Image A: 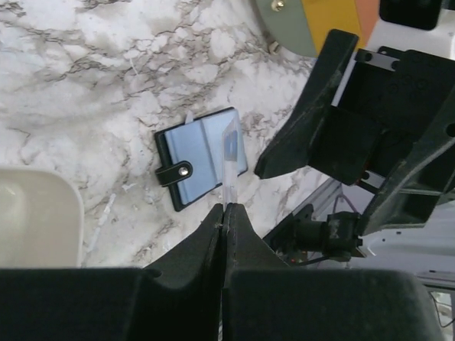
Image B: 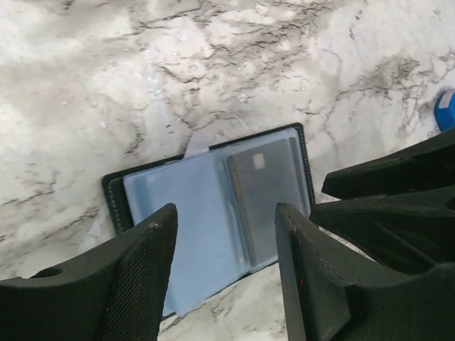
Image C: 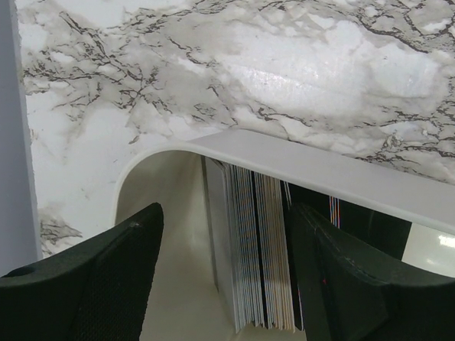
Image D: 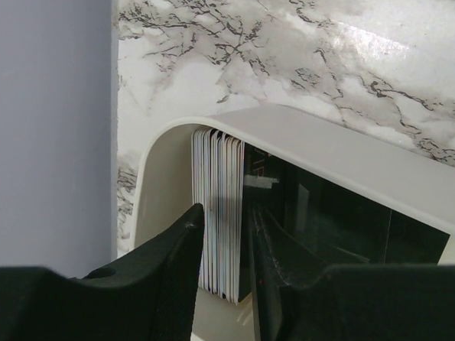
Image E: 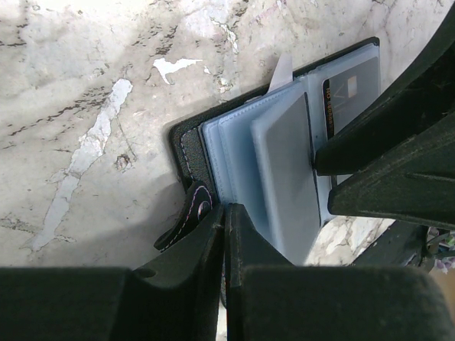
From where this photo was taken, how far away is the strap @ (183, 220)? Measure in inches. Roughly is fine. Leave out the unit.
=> 5
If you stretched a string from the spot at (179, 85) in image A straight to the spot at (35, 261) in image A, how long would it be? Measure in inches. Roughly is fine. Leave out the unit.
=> 10
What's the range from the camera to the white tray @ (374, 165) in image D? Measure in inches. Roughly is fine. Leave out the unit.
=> 5
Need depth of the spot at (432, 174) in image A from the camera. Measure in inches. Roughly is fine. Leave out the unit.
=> 8
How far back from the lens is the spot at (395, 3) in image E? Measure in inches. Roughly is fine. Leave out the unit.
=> 9
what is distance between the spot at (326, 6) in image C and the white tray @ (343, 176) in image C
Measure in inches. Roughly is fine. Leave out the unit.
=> 4
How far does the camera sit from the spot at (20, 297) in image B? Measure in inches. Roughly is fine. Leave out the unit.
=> 2
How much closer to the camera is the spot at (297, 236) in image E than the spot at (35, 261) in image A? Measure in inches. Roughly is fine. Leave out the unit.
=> 4
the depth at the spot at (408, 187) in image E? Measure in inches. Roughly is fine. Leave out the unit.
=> 5
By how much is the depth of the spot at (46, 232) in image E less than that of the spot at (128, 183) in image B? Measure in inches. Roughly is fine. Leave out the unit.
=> 3
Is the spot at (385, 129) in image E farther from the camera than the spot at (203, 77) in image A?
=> no
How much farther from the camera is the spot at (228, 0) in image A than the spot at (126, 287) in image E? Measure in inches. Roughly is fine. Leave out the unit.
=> 19
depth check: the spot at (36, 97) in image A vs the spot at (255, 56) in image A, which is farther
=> spot at (255, 56) in image A
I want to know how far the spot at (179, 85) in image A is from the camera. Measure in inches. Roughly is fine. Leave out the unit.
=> 17
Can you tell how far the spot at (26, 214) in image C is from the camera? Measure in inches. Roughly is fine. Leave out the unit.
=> 12
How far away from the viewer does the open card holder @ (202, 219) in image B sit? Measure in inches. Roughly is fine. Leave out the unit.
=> 9
